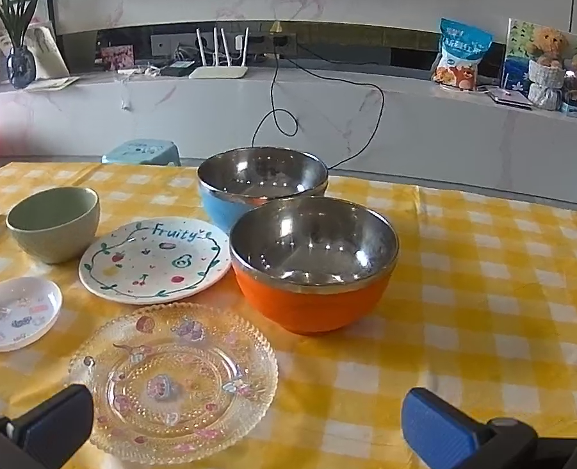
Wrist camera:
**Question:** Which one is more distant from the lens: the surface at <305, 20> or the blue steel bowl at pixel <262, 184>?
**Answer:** the surface at <305, 20>

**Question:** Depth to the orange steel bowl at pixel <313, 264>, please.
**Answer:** 0.38 m

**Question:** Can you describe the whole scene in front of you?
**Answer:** A table covered with a yellow and white checked cloth holds several bowls and plates, including metal-lined bowls and a clear decorated plate. Behind it is a pale ledge with a white router, a blue snack bag, a teddy bear and other small items. Two gripper fingers show at the bottom of the view.

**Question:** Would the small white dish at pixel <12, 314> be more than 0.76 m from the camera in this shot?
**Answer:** no

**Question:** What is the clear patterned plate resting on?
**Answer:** It is on the yellow and white checked tablecloth.

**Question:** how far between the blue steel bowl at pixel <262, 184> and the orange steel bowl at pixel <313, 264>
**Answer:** 0.14 m

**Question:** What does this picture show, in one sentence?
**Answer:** It shows bowls and plates set out on a checked tablecloth, with a ledge of household items behind them.

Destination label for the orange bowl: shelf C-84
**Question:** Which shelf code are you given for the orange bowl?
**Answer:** Shelf C-84

